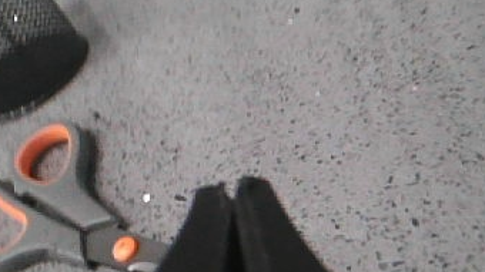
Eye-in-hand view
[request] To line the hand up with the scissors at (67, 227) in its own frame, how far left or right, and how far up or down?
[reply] 6.9 cm left, then 10.4 cm down
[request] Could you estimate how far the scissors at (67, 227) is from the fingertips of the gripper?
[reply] 19.5 cm
